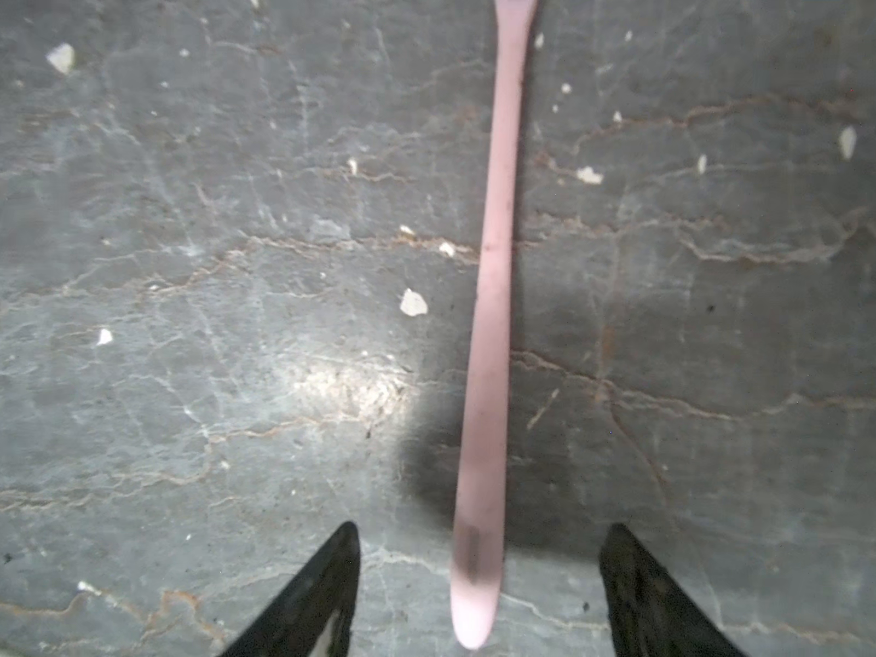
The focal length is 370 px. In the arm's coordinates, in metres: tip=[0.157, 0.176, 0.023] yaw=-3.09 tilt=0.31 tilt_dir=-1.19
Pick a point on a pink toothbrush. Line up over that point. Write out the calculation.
Pink toothbrush: pixel (476, 571)
Spot straight below the gripper: (494, 512)
Offset right in the picture ≈ -0.004 m
Offset up in the picture ≈ -0.016 m
Picture right, in the arm's axes = (cos(yaw), sin(yaw)) = (cos(-3.09), sin(-3.09)) = (-0.999, -0.052)
Picture up, in the arm's axes = (-sin(yaw), cos(yaw)) = (0.052, -0.999)
Move = offset right · picture right + offset up · picture up = -0.004 · (-0.999, -0.052) + (-0.016) · (0.052, -0.999) = (0.003, 0.016) m
Goal = tip + move = (0.157, 0.176) + (0.003, 0.016) = (0.160, 0.192) m
Length of the move = √(0.003² + 0.016²) = 0.016 m
Lined up to begin with (within 0.02 m)? 0.016 < 0.02, so yes
